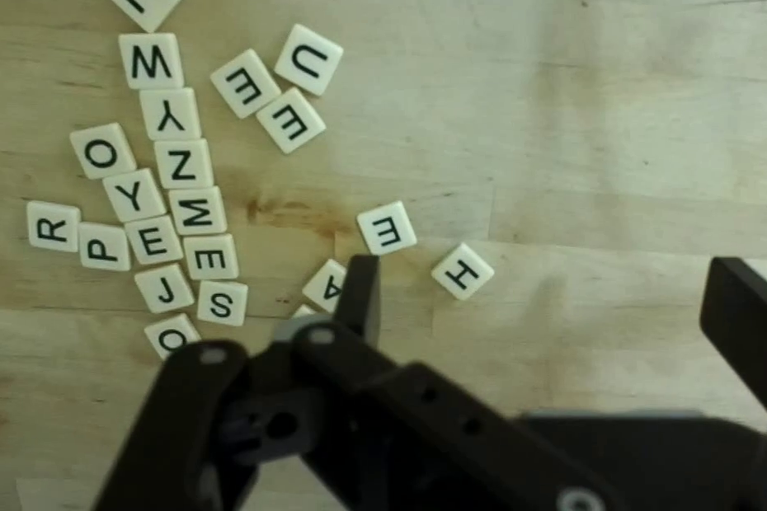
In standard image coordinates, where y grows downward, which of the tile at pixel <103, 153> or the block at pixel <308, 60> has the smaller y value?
The block
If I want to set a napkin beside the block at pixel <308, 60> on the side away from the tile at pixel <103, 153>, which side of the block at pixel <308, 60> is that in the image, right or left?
Right
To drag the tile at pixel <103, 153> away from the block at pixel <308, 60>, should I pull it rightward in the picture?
No
